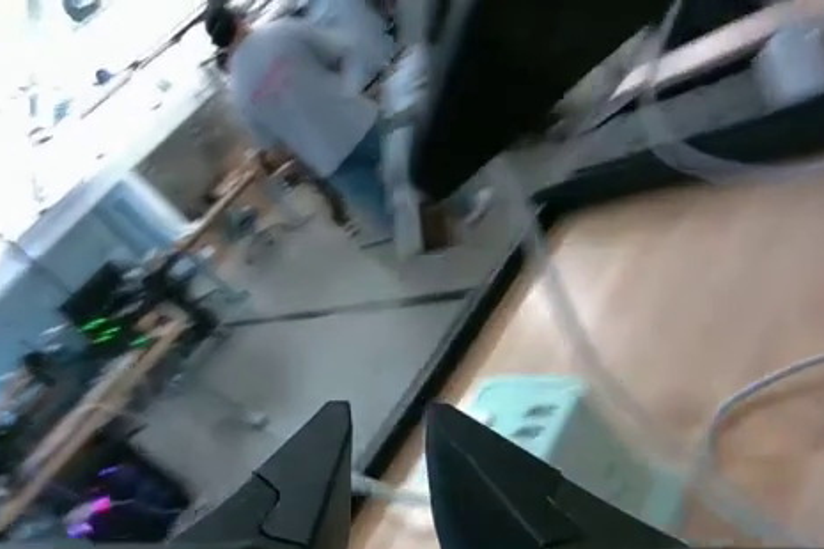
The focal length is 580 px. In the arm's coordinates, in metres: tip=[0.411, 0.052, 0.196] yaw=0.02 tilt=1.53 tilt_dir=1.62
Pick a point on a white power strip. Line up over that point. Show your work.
White power strip: at (536, 408)
Going straight down, the gripper lands: below the picture
Offset right in the picture ≈ 0.009 m
Offset up in the picture ≈ 0.137 m
Picture right, in the arm's axes = (cos(yaw), sin(yaw)) = (cos(0.02), sin(0.02)) = (1.000, 0.020)
Picture up, in the arm's axes = (-sin(yaw), cos(yaw)) = (-0.020, 1.000)
Move = offset right × picture right + offset up × picture up = 0.009 × (1.000, 0.020) + 0.137 × (-0.020, 1.000) = (0.006, 0.137) m
Goal = tip + move = (0.411, 0.052) + (0.006, 0.137) = (0.417, 0.189) m
Distance to move = √(0.006² + 0.137²) = 0.137 m
Already lined up (within 0.02 m)? 0.137 ≥ 0.02, so no
